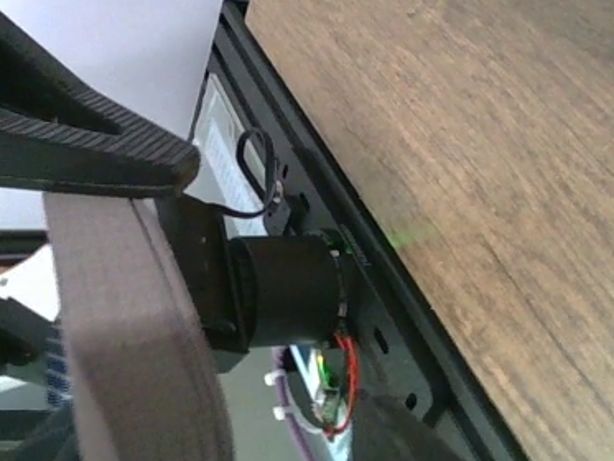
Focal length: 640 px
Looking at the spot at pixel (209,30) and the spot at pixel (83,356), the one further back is the spot at pixel (209,30).
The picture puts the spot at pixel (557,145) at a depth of 25.3 centimetres.
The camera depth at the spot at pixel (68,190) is 10.8 centimetres.
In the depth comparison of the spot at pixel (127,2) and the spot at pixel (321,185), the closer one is the spot at pixel (321,185).
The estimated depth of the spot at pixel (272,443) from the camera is 47.3 centimetres.
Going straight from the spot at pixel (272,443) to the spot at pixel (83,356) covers 42.3 centimetres.
